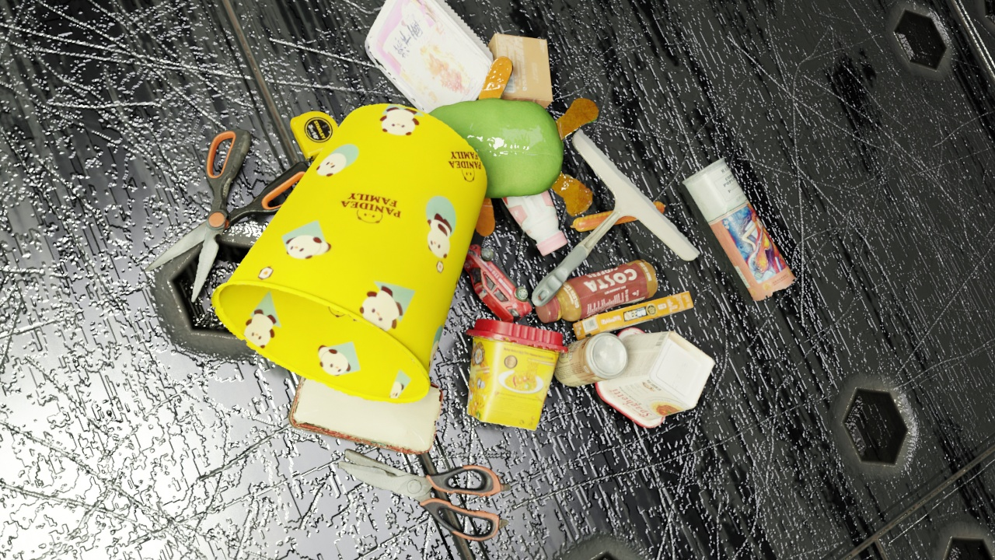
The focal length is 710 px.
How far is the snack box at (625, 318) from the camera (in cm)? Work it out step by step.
Opposite edges: (574, 331), (692, 300)
Actual size ≈ 16.9 cm
Apparent size = √((692 - 574)² + (331 - 300)²) = 122 px
Depth = focal length × actual size / apparent size = 710 × 16.9 / 122 = 98.4 cm
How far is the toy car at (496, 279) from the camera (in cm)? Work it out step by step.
Opposite edges: (466, 254), (530, 313)
Actual size ≈ 11.4 cm
Apparent size = √((530 - 466)² + (313 - 254)²) = 87 px
Depth = focal length × actual size / apparent size = 710 × 11.4 / 87 = 93.0 cm
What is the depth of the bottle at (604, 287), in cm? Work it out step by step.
Opposite edges: (536, 311), (655, 273)
Actual size ≈ 17.4 cm
Apparent size = √((655 - 536)² + (311 - 273)²) = 125 px
Depth = focal length × actual size / apparent size = 710 × 17.4 / 125 = 98.8 cm
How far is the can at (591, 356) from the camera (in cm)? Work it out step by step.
Opposite edges: (554, 372), (628, 355)
Actual size ≈ 9.8 cm
Apparent size = √((628 - 554)² + (372 - 355)²) = 76 px
Depth = focal length × actual size / apparent size = 710 × 9.8 / 76 = 91.6 cm
